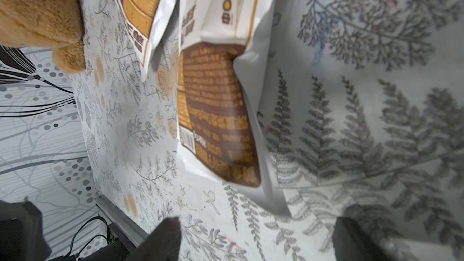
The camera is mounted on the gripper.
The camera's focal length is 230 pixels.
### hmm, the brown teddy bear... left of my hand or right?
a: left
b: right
a: left

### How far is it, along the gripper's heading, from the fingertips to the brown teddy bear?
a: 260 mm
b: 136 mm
a: 260 mm

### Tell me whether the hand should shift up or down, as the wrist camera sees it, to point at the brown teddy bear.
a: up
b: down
a: up

